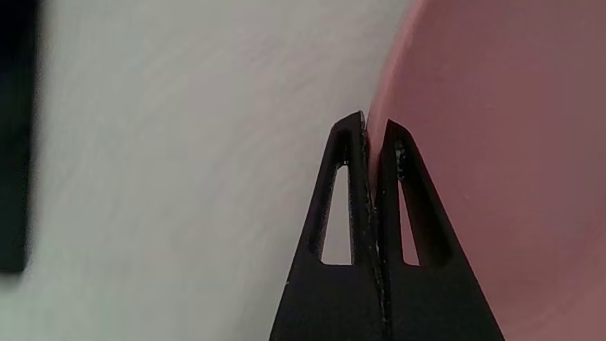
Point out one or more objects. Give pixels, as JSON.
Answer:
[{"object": "plate", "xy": [567, 137]}]

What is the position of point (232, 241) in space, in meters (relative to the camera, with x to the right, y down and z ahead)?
(-0.046, 0.046, 0.299)

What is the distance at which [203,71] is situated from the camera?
0.894 feet

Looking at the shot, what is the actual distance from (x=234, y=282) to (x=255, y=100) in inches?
4.79

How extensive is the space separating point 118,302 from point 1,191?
10.1 cm

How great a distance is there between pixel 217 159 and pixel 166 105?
46 millimetres

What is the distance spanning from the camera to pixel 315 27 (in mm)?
269

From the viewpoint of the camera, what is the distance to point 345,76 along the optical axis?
276 mm

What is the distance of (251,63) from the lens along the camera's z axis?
0.894 ft

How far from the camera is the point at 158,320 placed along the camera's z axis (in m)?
0.308

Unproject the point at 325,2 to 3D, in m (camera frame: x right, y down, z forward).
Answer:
(0.014, -0.101, 0.265)

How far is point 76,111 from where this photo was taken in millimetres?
276

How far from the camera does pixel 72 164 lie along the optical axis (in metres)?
0.283

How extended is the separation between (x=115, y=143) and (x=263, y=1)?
0.126 metres

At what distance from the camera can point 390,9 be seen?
0.266m
